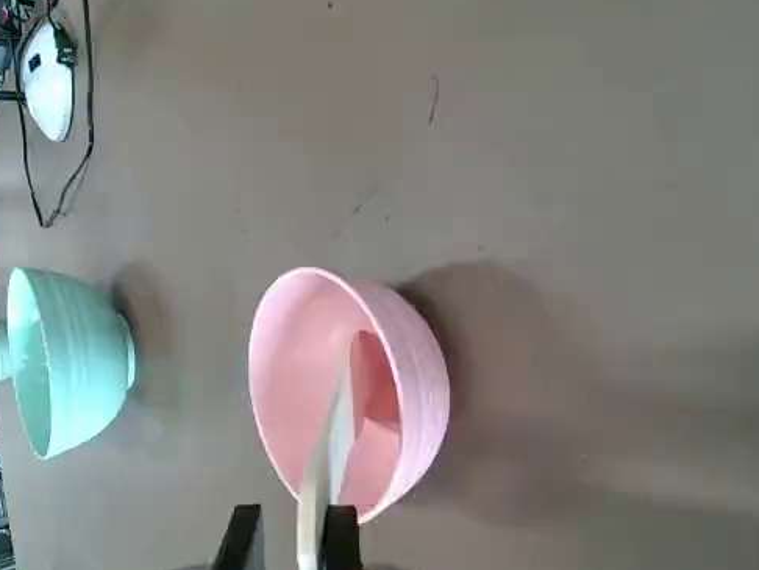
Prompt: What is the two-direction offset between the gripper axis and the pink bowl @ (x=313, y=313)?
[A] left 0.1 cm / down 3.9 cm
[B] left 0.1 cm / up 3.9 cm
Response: B

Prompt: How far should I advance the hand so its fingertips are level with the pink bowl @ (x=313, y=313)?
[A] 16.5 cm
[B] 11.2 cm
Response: A

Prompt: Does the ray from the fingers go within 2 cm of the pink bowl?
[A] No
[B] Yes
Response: A

